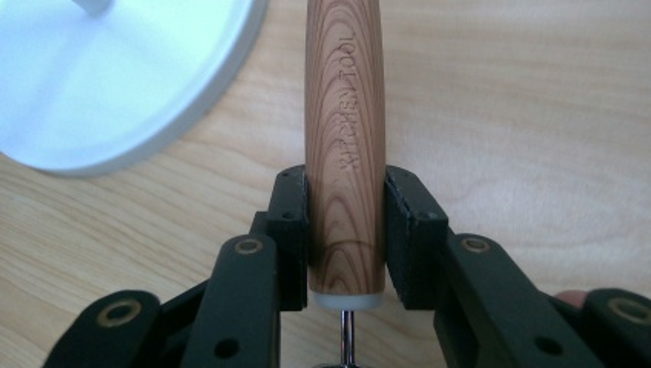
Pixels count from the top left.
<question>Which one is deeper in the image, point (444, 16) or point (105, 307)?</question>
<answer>point (444, 16)</answer>
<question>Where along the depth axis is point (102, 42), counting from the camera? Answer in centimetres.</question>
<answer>19</answer>
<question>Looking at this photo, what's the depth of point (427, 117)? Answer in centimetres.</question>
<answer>14</answer>
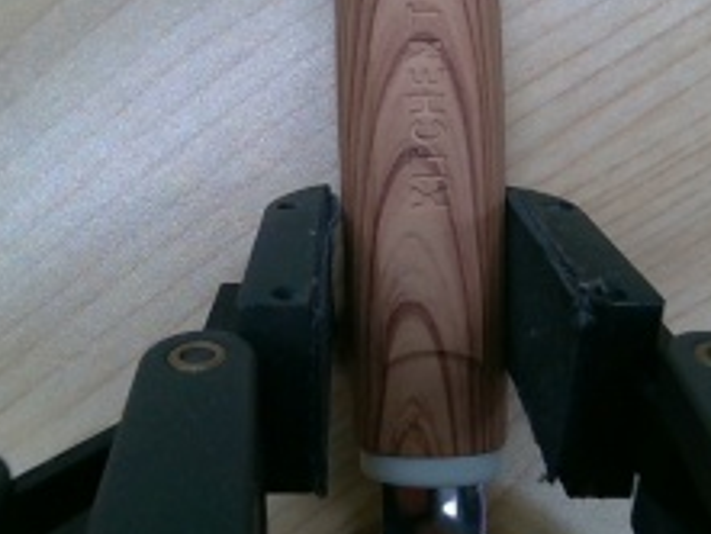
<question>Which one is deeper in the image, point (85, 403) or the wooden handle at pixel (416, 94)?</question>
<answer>point (85, 403)</answer>
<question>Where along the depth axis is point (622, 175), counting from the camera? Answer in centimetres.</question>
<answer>11</answer>
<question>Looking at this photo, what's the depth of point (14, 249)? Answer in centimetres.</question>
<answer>11</answer>
